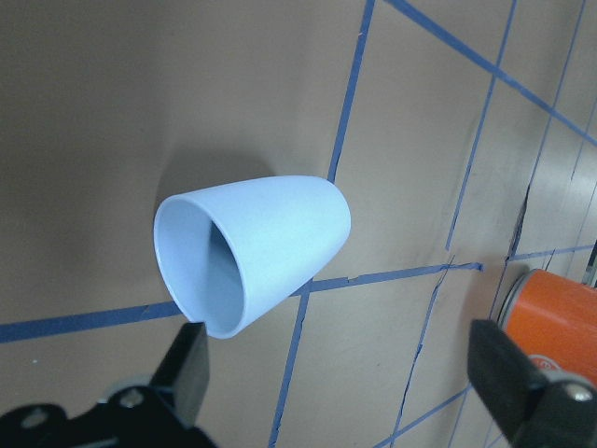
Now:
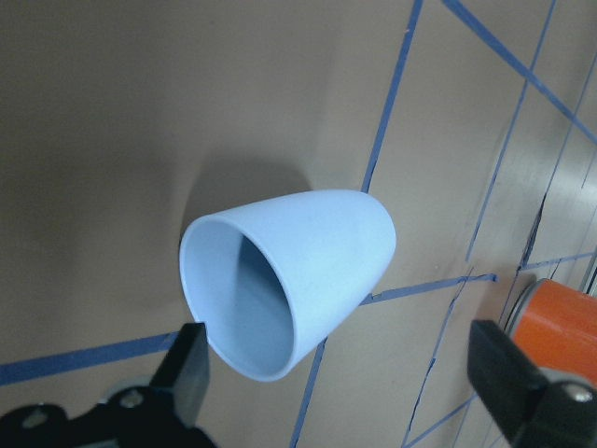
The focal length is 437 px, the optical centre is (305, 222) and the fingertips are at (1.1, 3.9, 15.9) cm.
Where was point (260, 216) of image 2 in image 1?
[221, 196]
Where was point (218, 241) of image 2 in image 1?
[187, 219]
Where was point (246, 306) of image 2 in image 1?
[217, 281]
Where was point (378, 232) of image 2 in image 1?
[332, 214]
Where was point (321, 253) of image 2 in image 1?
[275, 229]
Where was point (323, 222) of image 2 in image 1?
[278, 202]
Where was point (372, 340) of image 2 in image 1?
[352, 322]
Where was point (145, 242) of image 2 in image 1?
[121, 220]
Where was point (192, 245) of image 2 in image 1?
[163, 223]
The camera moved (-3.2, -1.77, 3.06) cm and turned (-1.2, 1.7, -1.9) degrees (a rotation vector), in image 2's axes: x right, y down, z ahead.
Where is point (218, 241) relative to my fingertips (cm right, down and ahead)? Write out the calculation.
In image 1: (187, 219)
Lens distortion: small
Without the rotation = (187, 219) rotated by (1.2, -1.7, 1.9) degrees = (173, 206)
Shift in x = 173 - 218 = -45 px
Pixels from centre = 173 - 305 = -132 px
Depth = (focal length · move right - pixels from centre · move ahead) / shift = (437 · (-3.2) - (-132) · 3.06) / (-45) = (-1398.4 - (-403.92)) / (-45) = -994.48 / (-45) = 22.1 cm
Right of the camera = (x - centre x) · depth / focal length = (218 - 305) · 22.1 / 437 = -4.4 cm
Down from the camera = (y - centre y) · depth / focal length = (241 - 222) · 22.1 / 437 = 1.0 cm
From the fingertips = (right, down, depth) - fingertips = (-4.4, 1.0, 22.1) - (1.1, 3.9, 15.9) = (-5.5, -2.9, 6.2) cm
If I closed now, would that point be between the fingertips? no
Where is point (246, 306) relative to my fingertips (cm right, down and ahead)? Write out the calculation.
In image 1: (217, 281)
Lens distortion: small
Without the rotation = (217, 281) rotated by (1.2, -1.7, 1.9) degrees = (202, 269)
Shift in x = 202 - 246 = -44 px
Pixels from centre = 202 - 305 = -103 px
Depth = (focal length · move right - pixels from centre · move ahead) / shift = (437 · (-3.2) - (-103) · 3.06) / (-44) = (-1398.4 - (-315.18)) / (-44) = -1083.22 / (-44) = 24.6 cm
Right of the camera = (x - centre x) · depth / focal length = (246 - 305) · 24.6 / 437 = -3.3 cm
Down from the camera = (y - centre y) · depth / focal length = (306 - 222) · 24.6 / 437 = 4.7 cm
From the fingertips = (right, down, depth) - fingertips = (-3.3, 4.7, 24.6) - (1.1, 3.9, 15.9) = (-4.4, 0.8, 8.7) cm
If I closed now, would that point be between the fingertips? no
